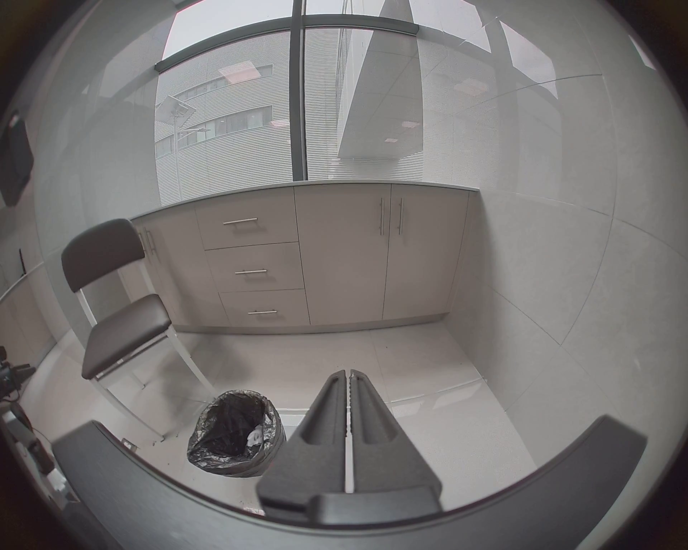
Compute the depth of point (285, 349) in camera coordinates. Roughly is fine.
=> Close to 93 cm.
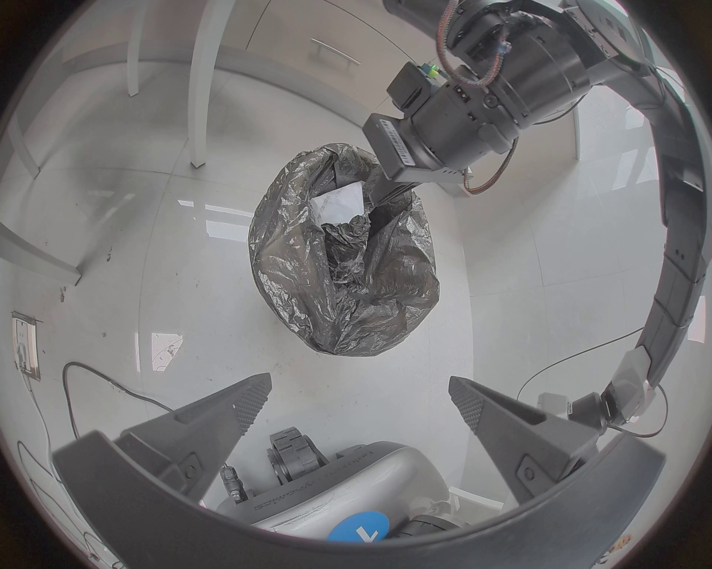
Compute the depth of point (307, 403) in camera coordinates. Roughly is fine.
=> Close to 37 cm.
